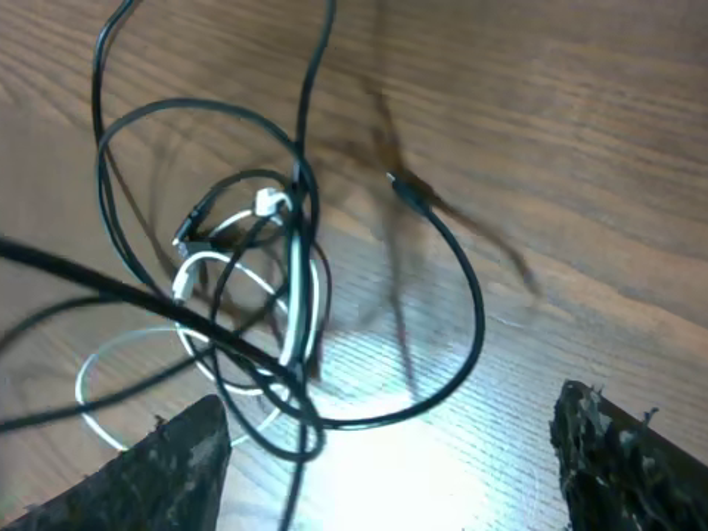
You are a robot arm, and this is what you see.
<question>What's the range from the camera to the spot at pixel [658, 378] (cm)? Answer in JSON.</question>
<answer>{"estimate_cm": 21.6}</answer>
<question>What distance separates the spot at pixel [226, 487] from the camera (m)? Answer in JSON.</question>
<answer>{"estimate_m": 0.323}</answer>
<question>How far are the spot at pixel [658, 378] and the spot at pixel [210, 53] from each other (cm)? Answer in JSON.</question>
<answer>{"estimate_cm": 32.1}</answer>
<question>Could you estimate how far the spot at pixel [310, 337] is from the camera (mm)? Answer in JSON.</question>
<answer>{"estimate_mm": 290}</answer>
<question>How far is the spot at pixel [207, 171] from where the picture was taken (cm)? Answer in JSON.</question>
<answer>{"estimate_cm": 32.1}</answer>
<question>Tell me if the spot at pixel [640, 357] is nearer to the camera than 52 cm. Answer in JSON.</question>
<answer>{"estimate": true}</answer>
